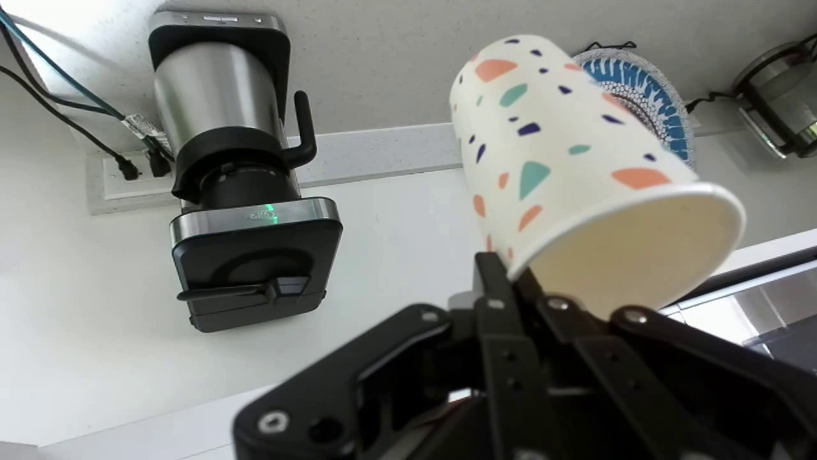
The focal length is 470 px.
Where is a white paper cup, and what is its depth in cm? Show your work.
Pixel: (645, 238)
Opposite edges: (450, 93), (687, 292)
Size in pixels = sqrt((687 - 450)^2 + (292 - 93)^2) = 309 px
Physical size ≈ 13.2 cm
Depth = focal length * physical size / size in pixels = 470 * 13.2 / 309 = 20.1 cm
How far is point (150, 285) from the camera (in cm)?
68.6
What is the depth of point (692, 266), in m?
0.178
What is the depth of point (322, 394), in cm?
9.1
